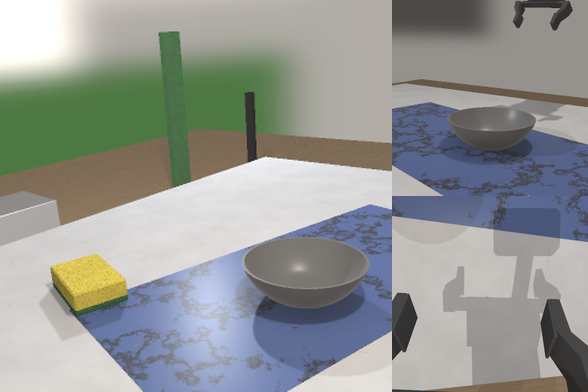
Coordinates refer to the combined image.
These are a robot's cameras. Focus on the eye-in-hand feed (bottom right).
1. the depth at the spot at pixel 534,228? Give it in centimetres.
About 32.6 cm.
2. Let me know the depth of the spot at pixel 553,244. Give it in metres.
It's about 0.331 m away.
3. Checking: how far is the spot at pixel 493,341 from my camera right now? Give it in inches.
Close to 14.0 in.
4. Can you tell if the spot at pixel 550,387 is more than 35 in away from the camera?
yes
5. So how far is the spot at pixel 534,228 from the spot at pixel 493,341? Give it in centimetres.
Roughly 18.7 cm.
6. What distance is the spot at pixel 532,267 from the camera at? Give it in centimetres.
Approximately 33.6 cm.
